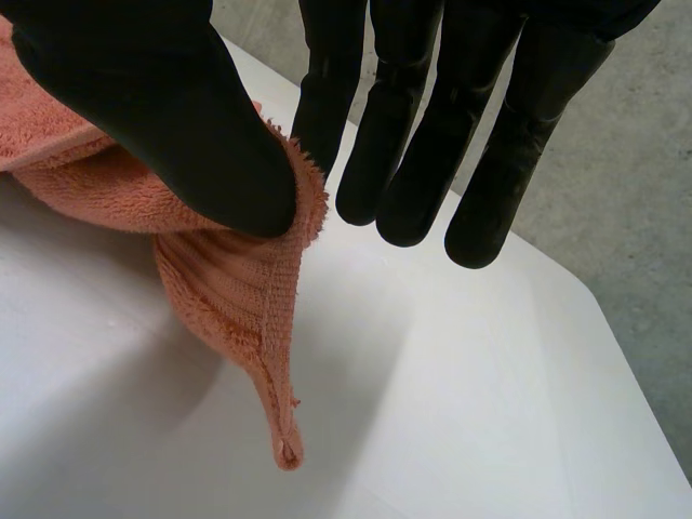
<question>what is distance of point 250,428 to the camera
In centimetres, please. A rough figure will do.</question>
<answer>16</answer>
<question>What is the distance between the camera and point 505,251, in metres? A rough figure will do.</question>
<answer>0.52</answer>
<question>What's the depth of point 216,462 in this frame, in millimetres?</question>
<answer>144</answer>
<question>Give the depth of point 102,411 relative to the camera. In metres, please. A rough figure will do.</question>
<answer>0.14</answer>
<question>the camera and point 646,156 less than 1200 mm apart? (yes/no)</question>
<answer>yes</answer>
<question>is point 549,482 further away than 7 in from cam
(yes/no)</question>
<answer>yes</answer>
